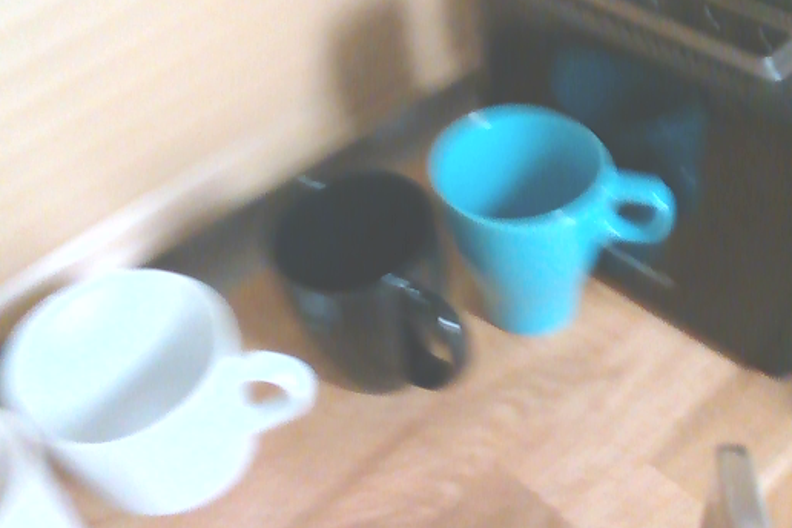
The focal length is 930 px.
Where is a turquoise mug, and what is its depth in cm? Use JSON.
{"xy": [528, 183], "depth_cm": 48.1}
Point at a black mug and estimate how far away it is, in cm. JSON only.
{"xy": [358, 249], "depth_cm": 48.4}
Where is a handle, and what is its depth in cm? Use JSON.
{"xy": [631, 188], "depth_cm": 43.4}
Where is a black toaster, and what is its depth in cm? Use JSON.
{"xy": [729, 72], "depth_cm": 37.6}
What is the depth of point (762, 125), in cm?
37.5
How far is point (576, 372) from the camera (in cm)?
47.5
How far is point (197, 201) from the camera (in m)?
0.567
